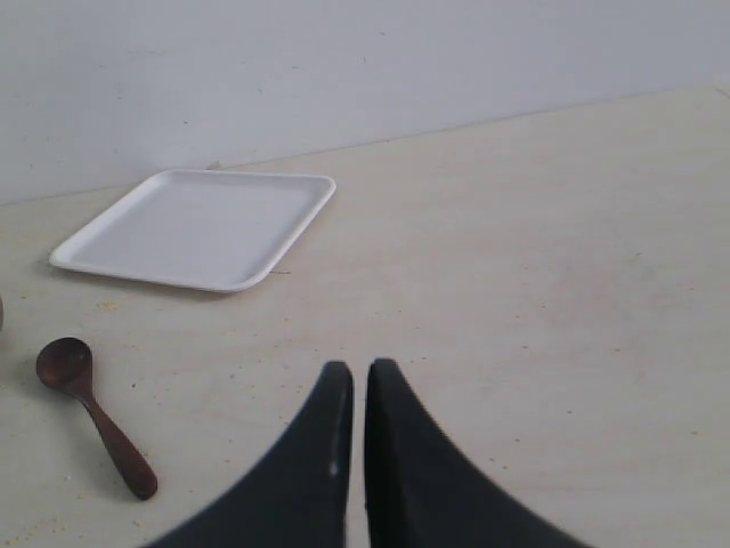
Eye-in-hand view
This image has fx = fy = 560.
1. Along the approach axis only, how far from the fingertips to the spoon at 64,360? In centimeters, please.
28.0 cm ahead.
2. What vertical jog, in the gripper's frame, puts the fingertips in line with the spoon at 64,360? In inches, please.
It's 6.3 in down in the gripper's frame.
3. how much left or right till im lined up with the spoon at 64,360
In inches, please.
I'd say 8.8 in to the left.
